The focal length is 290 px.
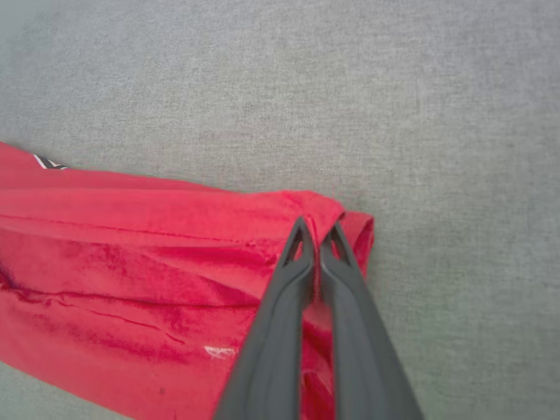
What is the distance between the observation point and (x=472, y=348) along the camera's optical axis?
4.98 inches

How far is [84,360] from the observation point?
19.2cm

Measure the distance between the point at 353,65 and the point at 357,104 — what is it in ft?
0.093

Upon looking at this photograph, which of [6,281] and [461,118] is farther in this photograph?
[6,281]

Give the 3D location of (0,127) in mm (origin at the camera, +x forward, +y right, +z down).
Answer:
(293, -271, -80)

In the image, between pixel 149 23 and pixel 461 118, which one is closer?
pixel 461 118

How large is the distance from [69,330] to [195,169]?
0.452ft

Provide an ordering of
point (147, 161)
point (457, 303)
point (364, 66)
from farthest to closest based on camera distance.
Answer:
1. point (147, 161)
2. point (364, 66)
3. point (457, 303)

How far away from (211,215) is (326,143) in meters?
0.077

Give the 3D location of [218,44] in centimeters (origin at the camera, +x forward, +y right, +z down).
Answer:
(21.5, -4.6, -12.3)

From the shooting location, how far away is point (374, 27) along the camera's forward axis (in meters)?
0.173

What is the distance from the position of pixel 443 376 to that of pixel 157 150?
221mm

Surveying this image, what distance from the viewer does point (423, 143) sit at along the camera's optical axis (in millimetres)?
147

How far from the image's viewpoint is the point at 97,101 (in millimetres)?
246

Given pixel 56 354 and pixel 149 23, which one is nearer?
pixel 56 354

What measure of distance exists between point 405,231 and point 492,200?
0.046 m

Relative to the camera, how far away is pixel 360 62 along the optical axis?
17.1cm

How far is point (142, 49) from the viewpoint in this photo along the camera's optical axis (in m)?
0.244

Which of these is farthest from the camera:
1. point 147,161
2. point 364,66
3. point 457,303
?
point 147,161

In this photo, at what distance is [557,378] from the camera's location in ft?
0.370

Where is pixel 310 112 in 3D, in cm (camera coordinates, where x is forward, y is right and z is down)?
(17.4, 1.9, -6.0)

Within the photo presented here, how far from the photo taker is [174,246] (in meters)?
0.171

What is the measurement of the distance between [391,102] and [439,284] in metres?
0.104
